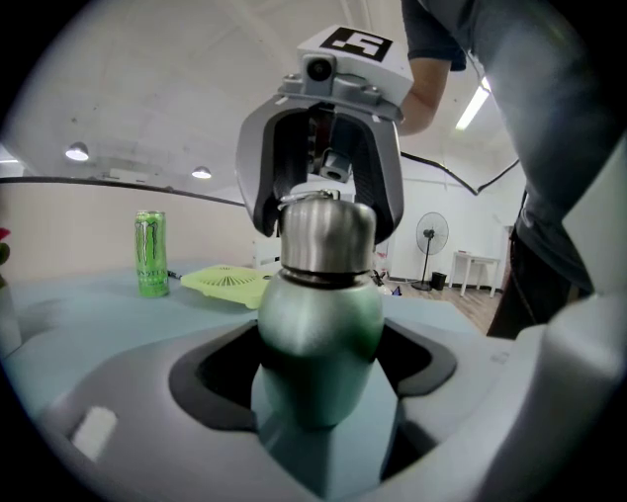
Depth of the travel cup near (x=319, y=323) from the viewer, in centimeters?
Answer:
7.0 cm
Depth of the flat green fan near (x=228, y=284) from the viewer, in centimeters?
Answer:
22.1 cm
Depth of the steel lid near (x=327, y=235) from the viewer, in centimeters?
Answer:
7.3 cm
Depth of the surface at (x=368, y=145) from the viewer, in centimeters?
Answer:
8.0 cm
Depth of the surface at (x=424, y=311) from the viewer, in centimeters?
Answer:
22.2 cm
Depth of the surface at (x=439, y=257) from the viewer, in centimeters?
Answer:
249.9 cm
